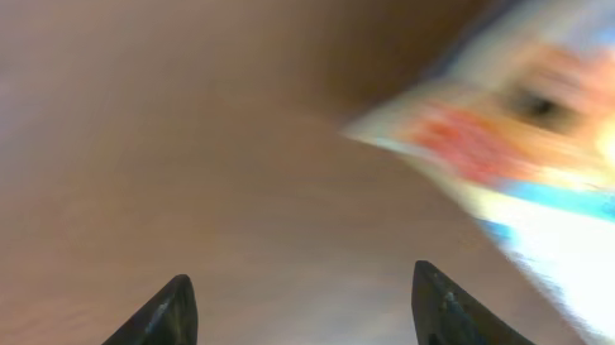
Can you tell how far the blurred snack bag @ (576, 157) is from the camera? I need it in millimeters. Just the number.
164
The blurred snack bag @ (576, 157) sits on which side of the fingers, left or right?
right
Need the vertical delta between the gripper's pointing axis and the blurred snack bag @ (576, 157) in gripper coordinates. I need it in millimeters. Just the number. Count up as positive.
+2
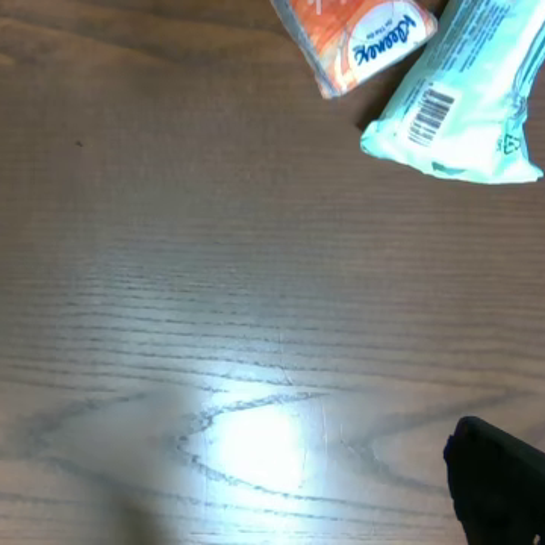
Can you tell how far the orange packet @ (353, 37) is from the camera? I need it in millimeters. Just the number.
208
The long teal tissue pack @ (468, 91) sits on which side of the fingers, left or right?
right
Need the vertical delta between the gripper's pointing axis and the orange packet @ (353, 37) in gripper coordinates. I need it in millimeters. Just the number. Use signs: + is up.
+71
